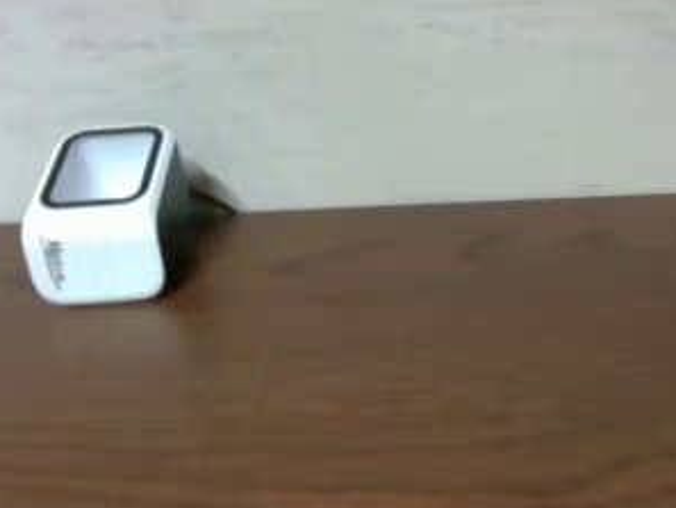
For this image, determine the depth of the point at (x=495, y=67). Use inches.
around 21.9 in
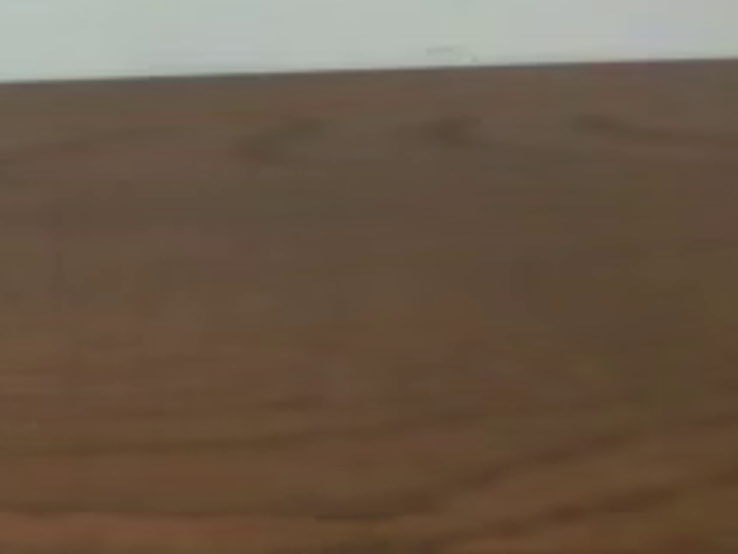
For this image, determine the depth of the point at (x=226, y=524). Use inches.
around 12.8 in
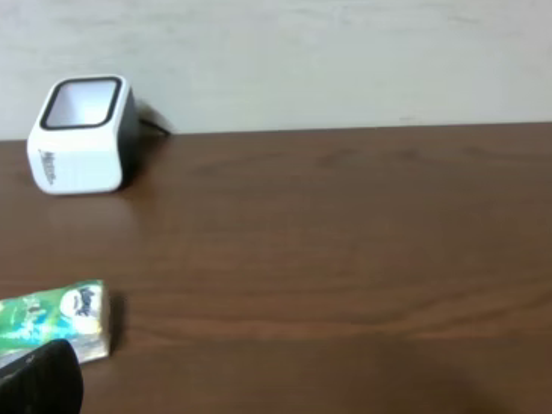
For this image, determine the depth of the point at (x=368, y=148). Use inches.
around 21.6 in
